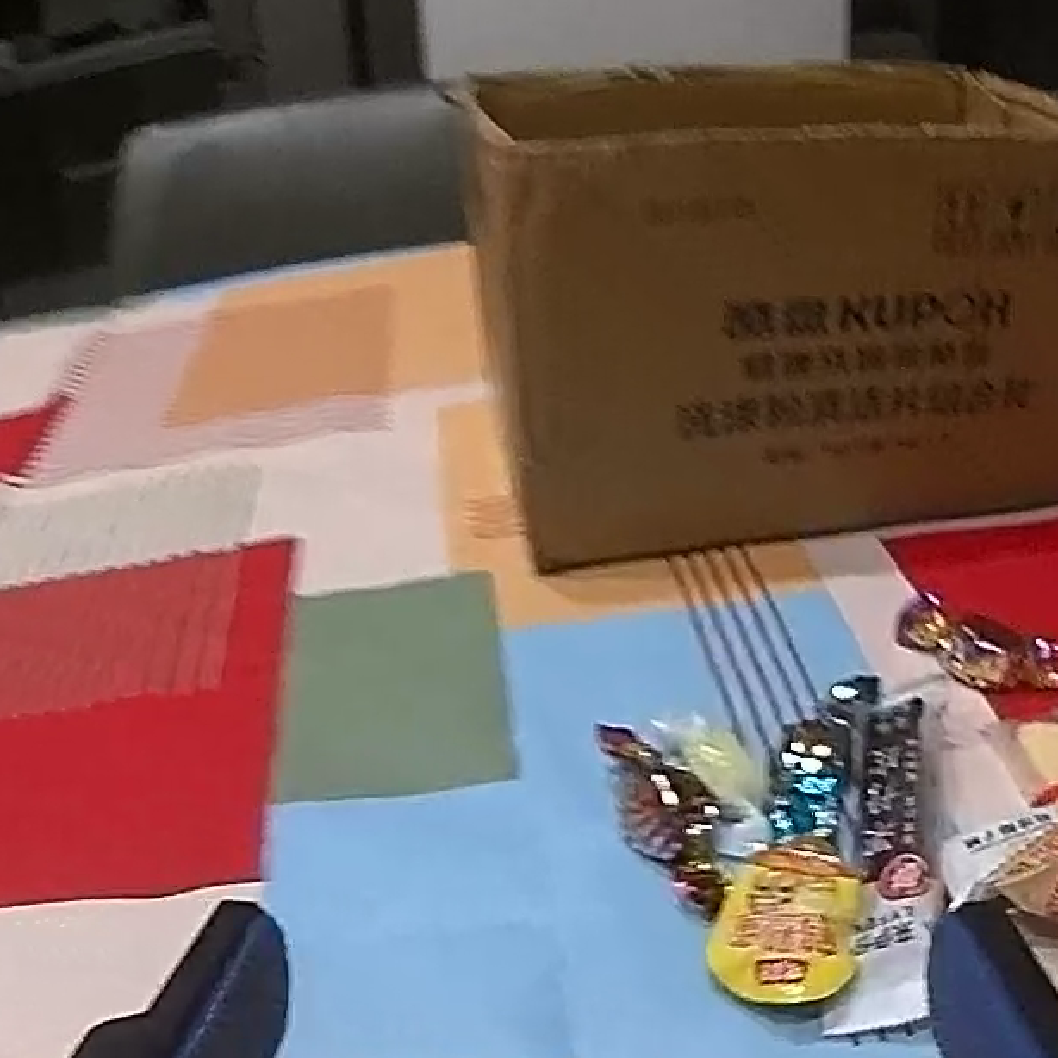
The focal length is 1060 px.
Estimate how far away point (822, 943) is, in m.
0.227
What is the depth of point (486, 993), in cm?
24.0
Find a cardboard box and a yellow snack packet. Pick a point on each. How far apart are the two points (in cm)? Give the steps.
Cardboard box: at (776, 304), depth ~ 32.3 cm
Yellow snack packet: at (786, 926), depth ~ 23.2 cm
Gap across the image ~ 17.2 cm
Depth gap = 32.3 - 23.2 = 9.1 cm
Straight-line distance = sqrt(gap across the image**2 + depth gap**2) = sqrt(17.2**2 + 9.1**2) = 19.5 cm
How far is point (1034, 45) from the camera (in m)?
2.537
